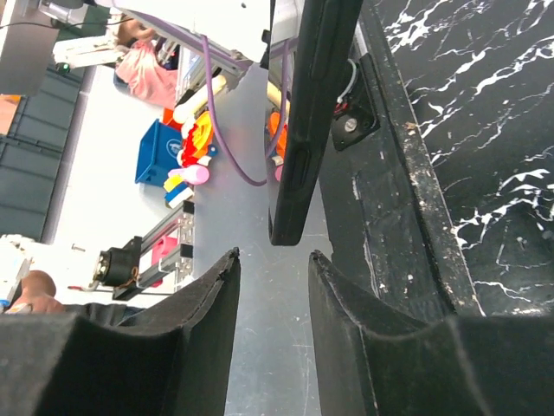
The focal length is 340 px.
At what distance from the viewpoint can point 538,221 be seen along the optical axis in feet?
0.878

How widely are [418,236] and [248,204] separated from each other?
0.331 m

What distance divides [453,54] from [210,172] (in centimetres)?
53.8

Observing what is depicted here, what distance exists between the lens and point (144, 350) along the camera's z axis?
4.6 cm

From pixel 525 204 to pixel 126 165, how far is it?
2.499m

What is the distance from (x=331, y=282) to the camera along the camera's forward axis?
0.103m

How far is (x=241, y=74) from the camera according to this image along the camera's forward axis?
0.767 m

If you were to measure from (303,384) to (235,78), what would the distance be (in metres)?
0.653

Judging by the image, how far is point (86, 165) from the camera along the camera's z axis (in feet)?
7.262

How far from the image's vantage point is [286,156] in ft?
0.315

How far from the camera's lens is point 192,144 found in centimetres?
77.9

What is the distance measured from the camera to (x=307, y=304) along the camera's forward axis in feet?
1.442

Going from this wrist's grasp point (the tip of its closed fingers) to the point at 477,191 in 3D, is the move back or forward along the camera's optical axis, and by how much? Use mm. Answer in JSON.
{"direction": "forward", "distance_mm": 161}

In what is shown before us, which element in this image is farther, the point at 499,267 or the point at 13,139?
the point at 13,139

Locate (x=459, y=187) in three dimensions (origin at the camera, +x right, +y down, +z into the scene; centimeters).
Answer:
(17.5, -2.3, 32.4)

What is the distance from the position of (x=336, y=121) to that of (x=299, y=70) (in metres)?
0.422

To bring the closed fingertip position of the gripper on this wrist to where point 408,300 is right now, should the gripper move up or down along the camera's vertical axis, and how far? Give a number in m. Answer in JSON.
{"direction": "down", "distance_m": 0.069}

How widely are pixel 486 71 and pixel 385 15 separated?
0.190m

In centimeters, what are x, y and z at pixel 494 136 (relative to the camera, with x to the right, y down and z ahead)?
(20.0, -6.9, 31.0)

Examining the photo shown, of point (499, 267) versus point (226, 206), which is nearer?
point (499, 267)

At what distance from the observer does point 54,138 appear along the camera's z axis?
211.9 centimetres

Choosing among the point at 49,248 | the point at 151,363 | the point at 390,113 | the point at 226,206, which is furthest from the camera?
the point at 49,248

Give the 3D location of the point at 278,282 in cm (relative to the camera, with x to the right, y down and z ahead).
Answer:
(0.1, 10.4, 49.6)

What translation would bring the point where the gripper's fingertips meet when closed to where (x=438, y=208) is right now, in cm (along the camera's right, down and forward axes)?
(16.2, -2.3, 18.9)

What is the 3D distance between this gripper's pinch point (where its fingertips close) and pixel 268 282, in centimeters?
37.4

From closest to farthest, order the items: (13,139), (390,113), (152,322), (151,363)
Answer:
(151,363) → (152,322) → (390,113) → (13,139)

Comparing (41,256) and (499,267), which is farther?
(41,256)
